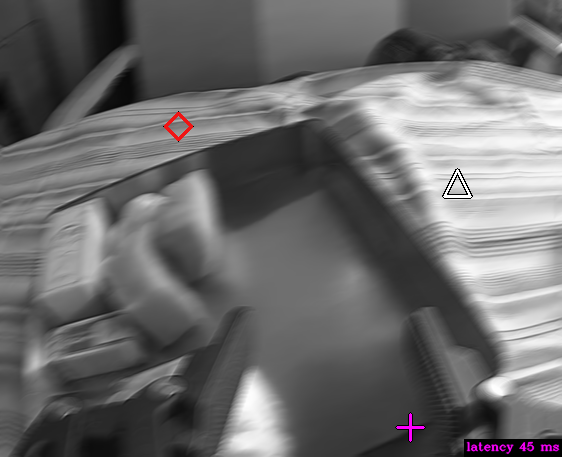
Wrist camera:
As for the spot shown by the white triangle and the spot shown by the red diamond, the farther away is the spot shown by the red diamond.
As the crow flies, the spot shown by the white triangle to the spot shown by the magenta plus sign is 24 cm.
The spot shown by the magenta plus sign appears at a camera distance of 19 cm.
